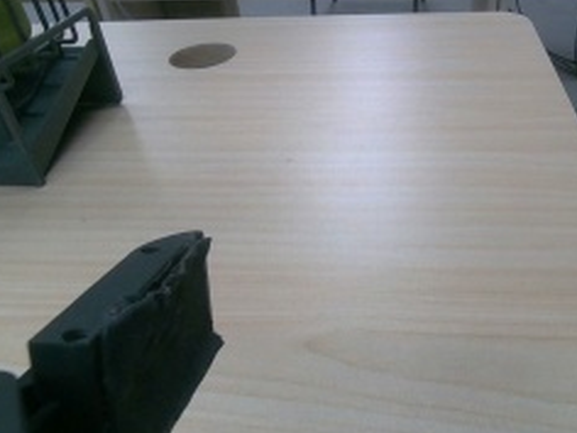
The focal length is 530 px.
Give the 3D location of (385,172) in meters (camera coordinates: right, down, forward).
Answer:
(0.049, -0.022, 0.263)

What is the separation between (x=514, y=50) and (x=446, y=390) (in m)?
0.287

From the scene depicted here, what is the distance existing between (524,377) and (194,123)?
0.781 feet

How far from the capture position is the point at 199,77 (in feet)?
1.261

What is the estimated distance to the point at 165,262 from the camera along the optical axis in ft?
0.288

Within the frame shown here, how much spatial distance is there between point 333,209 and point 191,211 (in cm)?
6.7

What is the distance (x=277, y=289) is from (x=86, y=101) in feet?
0.734

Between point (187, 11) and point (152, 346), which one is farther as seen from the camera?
point (187, 11)

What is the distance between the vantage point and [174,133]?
0.321m

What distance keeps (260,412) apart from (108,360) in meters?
0.110

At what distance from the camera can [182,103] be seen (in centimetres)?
35.2

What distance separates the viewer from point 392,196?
0.246 m

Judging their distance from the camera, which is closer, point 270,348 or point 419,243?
point 270,348

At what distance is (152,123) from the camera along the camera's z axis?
336mm

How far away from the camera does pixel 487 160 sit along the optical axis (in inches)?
10.23

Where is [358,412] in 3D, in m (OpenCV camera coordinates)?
(0.022, 0.061, 0.163)

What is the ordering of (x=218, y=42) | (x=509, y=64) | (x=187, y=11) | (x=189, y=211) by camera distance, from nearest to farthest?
(x=189, y=211) → (x=509, y=64) → (x=218, y=42) → (x=187, y=11)

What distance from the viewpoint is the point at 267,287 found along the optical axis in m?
0.212

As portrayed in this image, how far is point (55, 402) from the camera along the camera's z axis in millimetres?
69

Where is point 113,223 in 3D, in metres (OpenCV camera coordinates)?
(-0.079, 0.004, 0.260)

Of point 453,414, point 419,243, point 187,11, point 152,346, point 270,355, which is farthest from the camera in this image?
point 187,11

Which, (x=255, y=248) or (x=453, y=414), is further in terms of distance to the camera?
(x=255, y=248)

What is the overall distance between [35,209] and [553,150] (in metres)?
0.261
